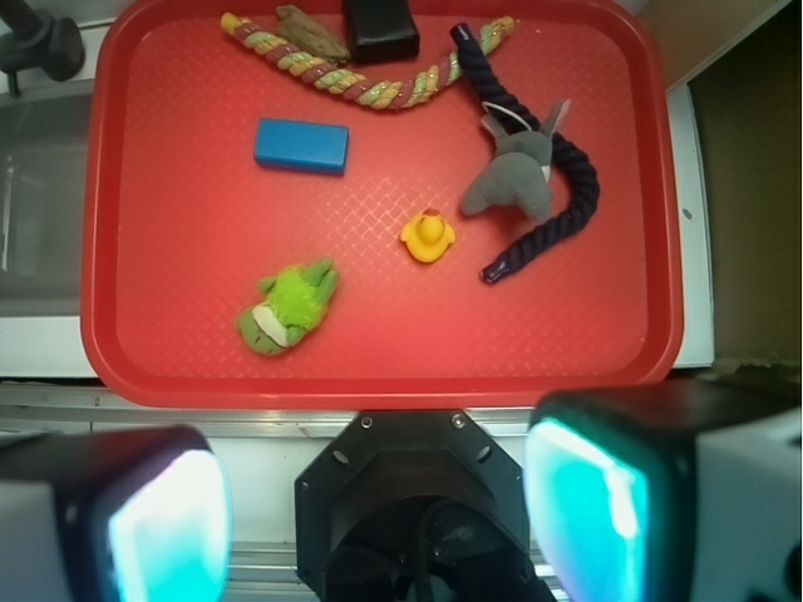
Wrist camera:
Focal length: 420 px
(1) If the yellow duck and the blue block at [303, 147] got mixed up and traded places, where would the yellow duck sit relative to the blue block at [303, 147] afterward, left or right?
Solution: left
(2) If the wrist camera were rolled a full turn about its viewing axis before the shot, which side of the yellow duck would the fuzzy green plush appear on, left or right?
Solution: left
